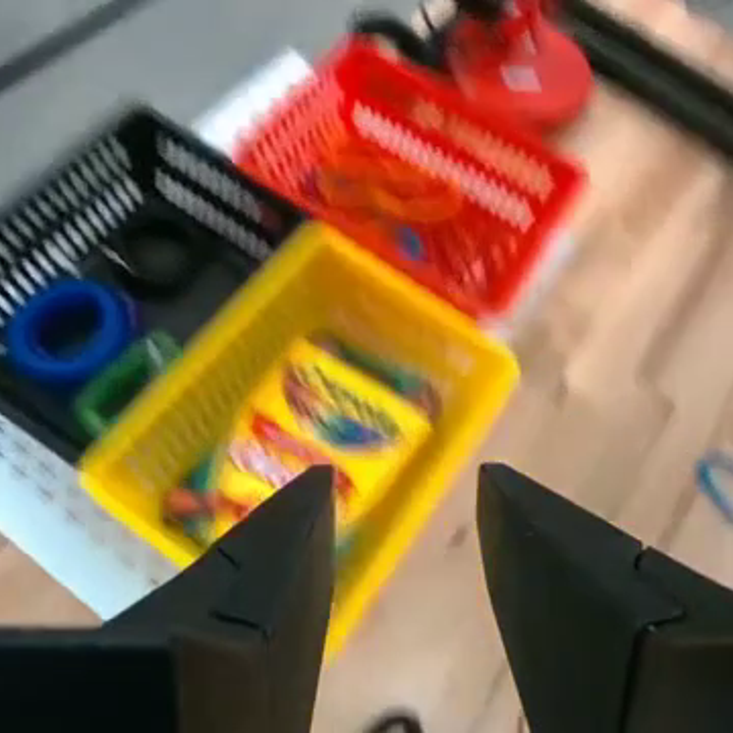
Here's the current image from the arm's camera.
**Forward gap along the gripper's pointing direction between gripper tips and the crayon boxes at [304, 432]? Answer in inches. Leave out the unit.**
6.2

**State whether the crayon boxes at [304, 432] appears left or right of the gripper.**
left

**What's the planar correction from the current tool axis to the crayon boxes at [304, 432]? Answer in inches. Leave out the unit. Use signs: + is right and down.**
(-1.2, 2.5)

